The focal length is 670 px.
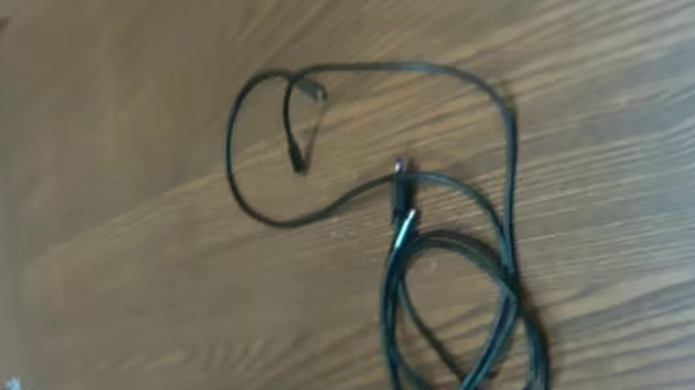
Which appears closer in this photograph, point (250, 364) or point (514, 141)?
point (514, 141)

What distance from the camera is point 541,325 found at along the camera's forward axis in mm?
397

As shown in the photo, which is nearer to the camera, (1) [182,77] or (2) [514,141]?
(2) [514,141]

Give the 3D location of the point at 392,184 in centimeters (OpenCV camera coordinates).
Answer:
(3.2, -0.8, 47.5)

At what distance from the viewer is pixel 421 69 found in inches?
17.86

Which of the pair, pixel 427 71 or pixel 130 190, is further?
pixel 130 190

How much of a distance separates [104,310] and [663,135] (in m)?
0.686

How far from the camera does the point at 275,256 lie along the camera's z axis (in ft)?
1.886

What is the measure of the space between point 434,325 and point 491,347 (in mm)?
50

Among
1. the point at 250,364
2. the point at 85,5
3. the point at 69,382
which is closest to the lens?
the point at 250,364

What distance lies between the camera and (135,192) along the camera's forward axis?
755mm

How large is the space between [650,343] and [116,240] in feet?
2.026

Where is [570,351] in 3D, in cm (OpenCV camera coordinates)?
(12.8, 9.0, 38.4)

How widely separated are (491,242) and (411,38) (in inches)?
5.92

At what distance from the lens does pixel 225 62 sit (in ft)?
2.032

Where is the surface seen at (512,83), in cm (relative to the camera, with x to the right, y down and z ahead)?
(10.0, -6.8, 40.4)

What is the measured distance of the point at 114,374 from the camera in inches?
31.80

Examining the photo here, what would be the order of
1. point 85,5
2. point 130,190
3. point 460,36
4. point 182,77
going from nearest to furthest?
point 460,36
point 182,77
point 130,190
point 85,5

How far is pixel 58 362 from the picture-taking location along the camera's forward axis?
930 mm

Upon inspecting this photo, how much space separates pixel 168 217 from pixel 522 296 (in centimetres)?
42.0

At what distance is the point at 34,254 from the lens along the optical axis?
98.4 cm

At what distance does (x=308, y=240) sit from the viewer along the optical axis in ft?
1.781

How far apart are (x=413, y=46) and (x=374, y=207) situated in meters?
0.118
